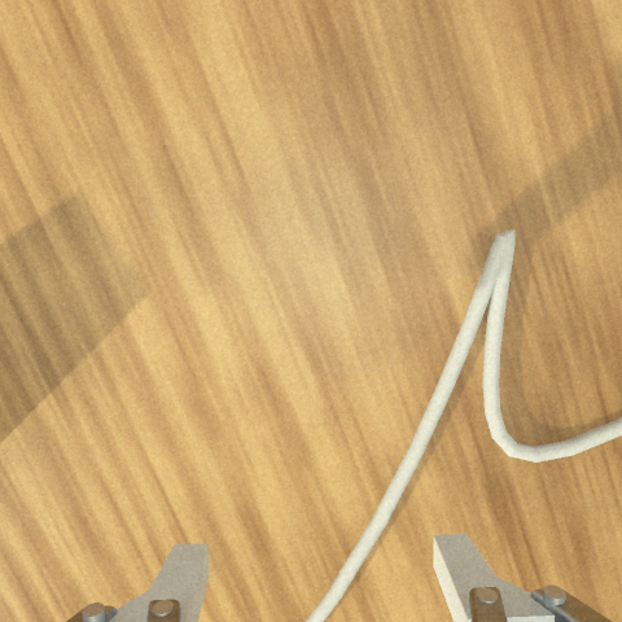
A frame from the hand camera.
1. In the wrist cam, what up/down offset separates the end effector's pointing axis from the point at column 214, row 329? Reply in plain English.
About 5.2 centimeters up.
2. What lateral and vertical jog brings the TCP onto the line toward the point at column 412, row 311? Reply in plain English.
Translate 3.2 centimeters right and 5.8 centimeters up.
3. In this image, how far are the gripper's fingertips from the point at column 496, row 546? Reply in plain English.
9.0 centimeters in a straight line.
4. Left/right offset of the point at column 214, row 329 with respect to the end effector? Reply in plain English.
About 3.4 centimeters left, I think.
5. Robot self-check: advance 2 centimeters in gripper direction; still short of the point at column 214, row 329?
yes
